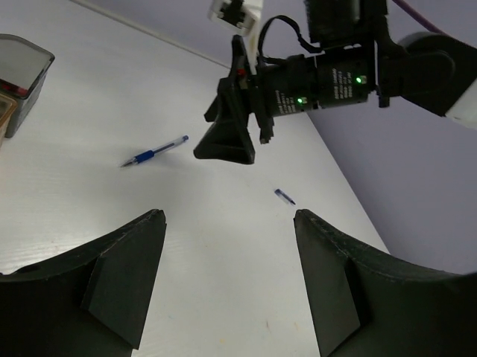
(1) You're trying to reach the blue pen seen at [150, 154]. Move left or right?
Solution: Left
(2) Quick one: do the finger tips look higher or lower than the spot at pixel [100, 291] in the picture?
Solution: Higher
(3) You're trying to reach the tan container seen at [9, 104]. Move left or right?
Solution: Left
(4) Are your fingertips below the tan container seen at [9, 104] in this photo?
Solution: Yes
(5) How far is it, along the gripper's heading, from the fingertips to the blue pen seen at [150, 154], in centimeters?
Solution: 19.1cm
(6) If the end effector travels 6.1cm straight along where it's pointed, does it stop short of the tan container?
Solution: Yes
